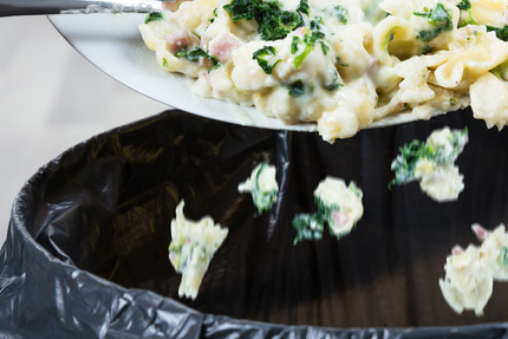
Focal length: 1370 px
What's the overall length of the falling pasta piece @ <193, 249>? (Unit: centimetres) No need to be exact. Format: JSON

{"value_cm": 5}

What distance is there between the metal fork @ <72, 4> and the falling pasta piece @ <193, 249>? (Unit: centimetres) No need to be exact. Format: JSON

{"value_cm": 19}

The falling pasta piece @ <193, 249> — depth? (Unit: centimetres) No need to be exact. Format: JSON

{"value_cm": 74}

